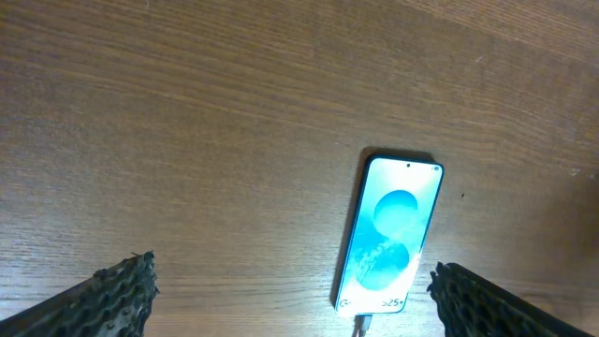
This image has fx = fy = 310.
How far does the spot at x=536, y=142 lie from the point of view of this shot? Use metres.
0.30
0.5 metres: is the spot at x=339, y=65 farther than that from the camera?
no
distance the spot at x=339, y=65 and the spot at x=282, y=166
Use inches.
4
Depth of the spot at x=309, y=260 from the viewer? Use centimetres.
28
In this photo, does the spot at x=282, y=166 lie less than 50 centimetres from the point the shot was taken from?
yes
